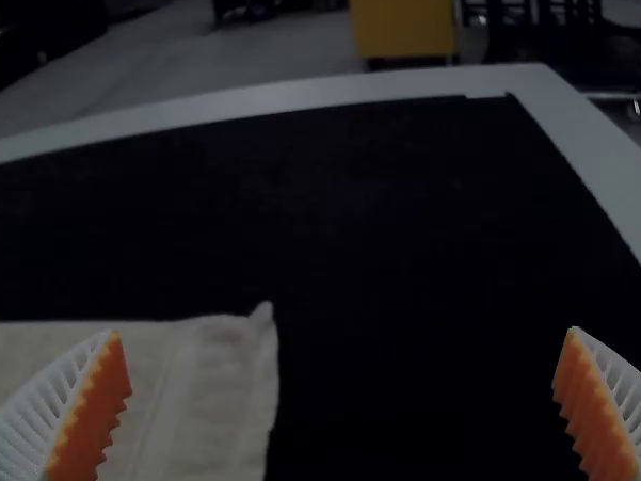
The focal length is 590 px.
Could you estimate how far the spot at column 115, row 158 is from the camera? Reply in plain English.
Approximately 82.9 centimeters.
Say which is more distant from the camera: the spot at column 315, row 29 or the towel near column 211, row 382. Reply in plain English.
That would be the spot at column 315, row 29.
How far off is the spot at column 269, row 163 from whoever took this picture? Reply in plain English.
Roughly 70.7 centimeters from the viewpoint.
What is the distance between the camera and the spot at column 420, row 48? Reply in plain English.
Estimated at 341.7 centimeters.
